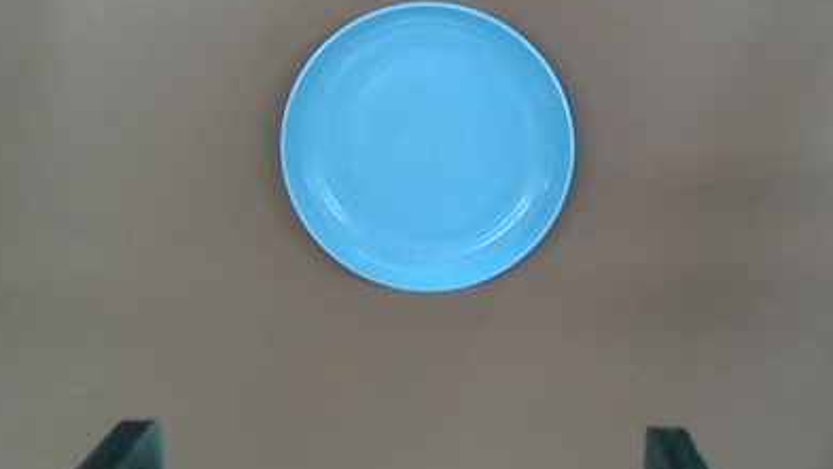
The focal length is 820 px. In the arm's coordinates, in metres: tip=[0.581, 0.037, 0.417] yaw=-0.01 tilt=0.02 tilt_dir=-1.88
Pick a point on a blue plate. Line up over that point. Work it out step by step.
Blue plate: pixel (429, 122)
Where the gripper would land: (448, 151)
Error right in the picture ≈ -0.012 m
Error up in the picture ≈ 0.021 m
Picture right, in the arm's axes = (cos(yaw), sin(yaw)) = (cos(-0.01), sin(-0.01)) = (1.000, -0.010)
Picture up, in the arm's axes = (-sin(yaw), cos(yaw)) = (0.010, 1.000)
Move = error right × picture right + error up × picture up = -0.012 × (1.000, -0.010) + 0.021 × (0.010, 1.000) = (-0.012, 0.021) m
Goal = tip + move = (0.581, 0.037) + (-0.012, 0.021) = (0.569, 0.058) m
Length of the move = √((-0.012)² + 0.021²) = 0.024 m
Lined up to begin with (within 0.02 m)? 0.024 ≥ 0.02, so no
